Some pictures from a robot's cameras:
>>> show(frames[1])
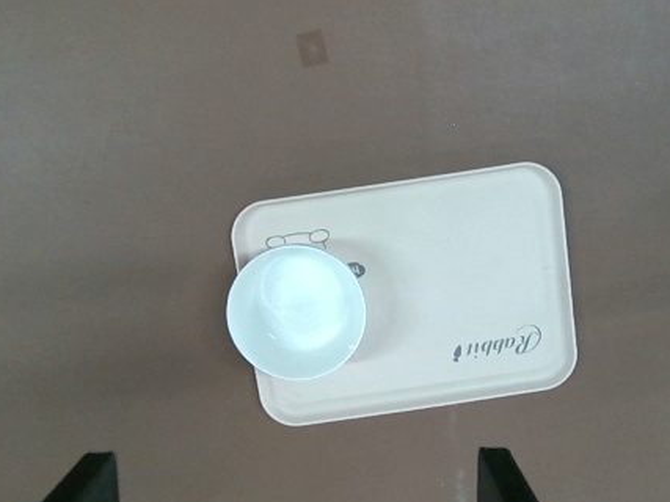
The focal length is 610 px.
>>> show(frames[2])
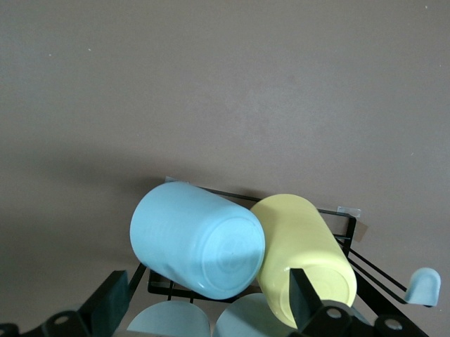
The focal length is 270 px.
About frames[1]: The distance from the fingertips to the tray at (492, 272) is 43.6 centimeters.
